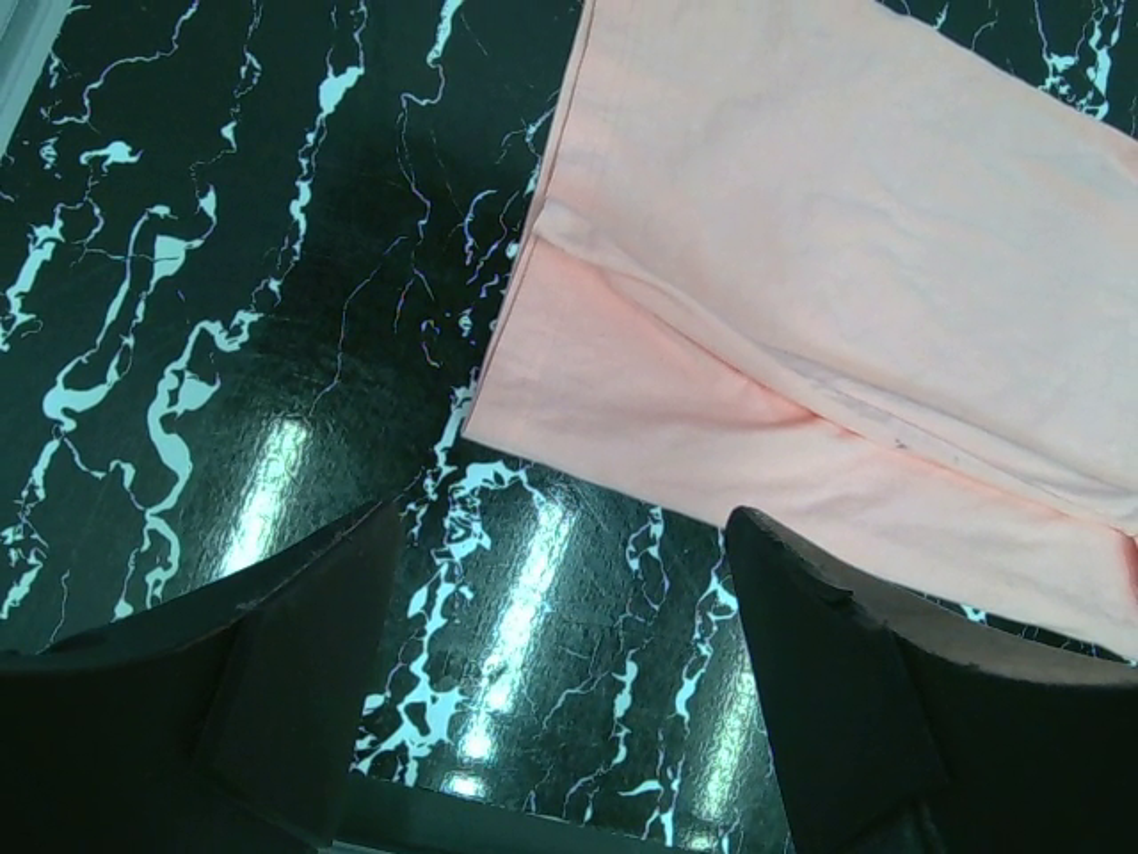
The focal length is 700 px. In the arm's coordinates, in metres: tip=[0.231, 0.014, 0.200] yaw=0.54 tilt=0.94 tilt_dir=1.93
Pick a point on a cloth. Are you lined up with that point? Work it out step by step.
Cloth: pixel (824, 289)
Going straight down, the gripper lands at: (469, 493)
Gap right in the image ~ 0.193 m
Gap up in the image ~ 0.113 m
Image right, in the arm's axes = (cos(yaw), sin(yaw)) = (cos(0.54), sin(0.54)) = (0.858, 0.514)
Image up, in the arm's axes = (-sin(yaw), cos(yaw)) = (-0.514, 0.858)
Move = gap right * image right + gap up * image up = 0.193 * (0.858, 0.514) + 0.113 * (-0.514, 0.858) = (0.108, 0.196) m
Target = tip + move = (0.231, 0.014) + (0.108, 0.196) = (0.339, 0.210) m
Length of the move = sqrt(0.108**2 + 0.196**2) = 0.224 m
Lined up (within 0.02 m)? 0.224 >= 0.02, so no
